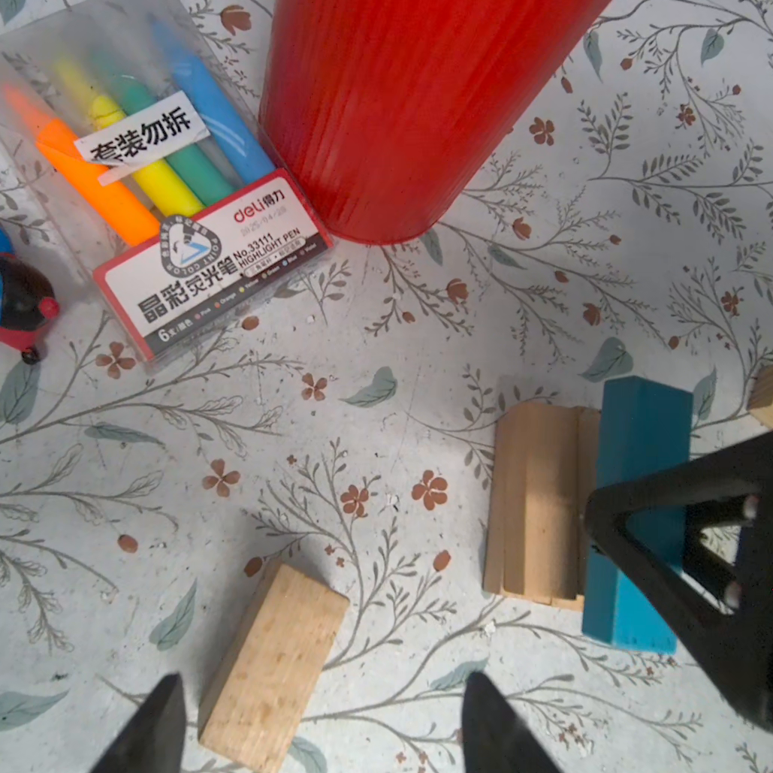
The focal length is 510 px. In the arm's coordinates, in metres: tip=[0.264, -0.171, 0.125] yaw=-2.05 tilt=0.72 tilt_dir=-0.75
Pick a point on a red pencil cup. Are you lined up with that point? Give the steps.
Red pencil cup: pixel (414, 59)
Where the gripper would land if lowered vertically: (260, 630)
Error right in the image ≈ 0.033 m
Error up in the image ≈ 0.159 m
Image right, in the arm's axes = (cos(yaw), sin(yaw)) = (cos(-2.05), sin(-2.05)) = (-0.461, -0.887)
Image up, in the arm's axes = (-sin(yaw), cos(yaw)) = (0.887, -0.461)
Move = error right · image right + error up · image up = 0.033 · (-0.461, -0.887) + 0.159 · (0.887, -0.461) = (0.126, -0.103) m
Goal = tip + move = (0.264, -0.171) + (0.126, -0.103) = (0.390, -0.274) m
Length of the move = √(0.126² + (-0.103)²) = 0.163 m
Lined up (within 0.02 m)? 0.163 ≥ 0.02, so no
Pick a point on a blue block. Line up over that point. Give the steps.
Blue block: pixel (644, 438)
Where the gripper would land if lowered vertically: (260, 630)
Error right in the image ≈ 0.135 m
Error up in the image ≈ 0.062 m
Image right, in the arm's axes = (cos(yaw), sin(yaw)) = (cos(-2.05), sin(-2.05)) = (-0.461, -0.887)
Image up, in the arm's axes = (-sin(yaw), cos(yaw)) = (0.887, -0.461)
Move = error right · image right + error up · image up = 0.135 · (-0.461, -0.887) + 0.062 · (0.887, -0.461) = (-0.007, -0.148) m
Goal = tip + move = (0.264, -0.171) + (-0.007, -0.148) = (0.257, -0.319) m
Length of the move = √((-0.007)² + (-0.148)²) = 0.148 m
Lined up to begin with (within 0.02 m)? 0.148 ≥ 0.02, so no
